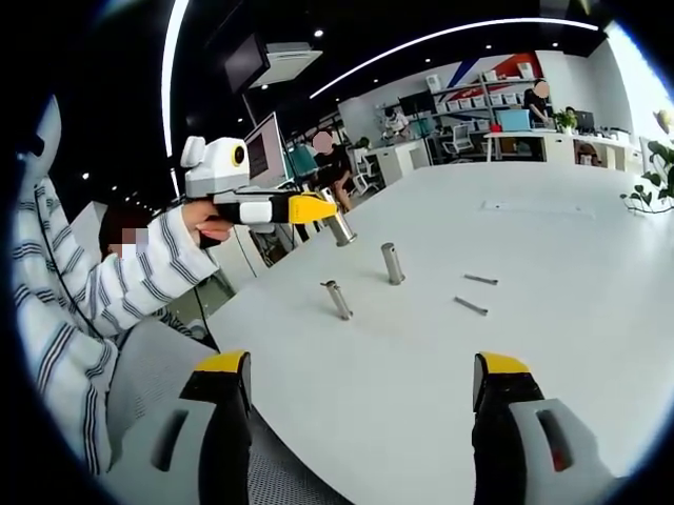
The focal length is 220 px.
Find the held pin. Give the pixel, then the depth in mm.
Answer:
(339, 230), 234 mm

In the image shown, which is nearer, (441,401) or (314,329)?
(441,401)

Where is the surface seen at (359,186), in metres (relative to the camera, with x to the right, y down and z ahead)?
(0.094, -0.853, 2.601)

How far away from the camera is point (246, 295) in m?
0.48

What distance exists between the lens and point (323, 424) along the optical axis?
0.580 ft

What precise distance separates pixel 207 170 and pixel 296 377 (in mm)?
259

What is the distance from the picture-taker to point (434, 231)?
44.3 centimetres

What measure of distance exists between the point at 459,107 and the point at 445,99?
0.40 metres

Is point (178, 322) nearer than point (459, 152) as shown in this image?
Yes

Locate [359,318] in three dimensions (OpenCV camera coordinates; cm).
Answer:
(1.1, 8.4, 30.2)

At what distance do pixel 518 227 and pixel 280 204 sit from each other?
0.42m

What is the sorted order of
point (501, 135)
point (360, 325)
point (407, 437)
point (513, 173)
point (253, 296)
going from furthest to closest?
1. point (501, 135)
2. point (513, 173)
3. point (253, 296)
4. point (360, 325)
5. point (407, 437)

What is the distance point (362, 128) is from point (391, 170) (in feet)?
9.30

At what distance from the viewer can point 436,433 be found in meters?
0.14

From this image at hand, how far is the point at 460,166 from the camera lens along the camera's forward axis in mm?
885

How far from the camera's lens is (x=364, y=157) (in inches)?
136.00

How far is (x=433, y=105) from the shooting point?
3110 millimetres

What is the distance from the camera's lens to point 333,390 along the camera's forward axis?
212 millimetres
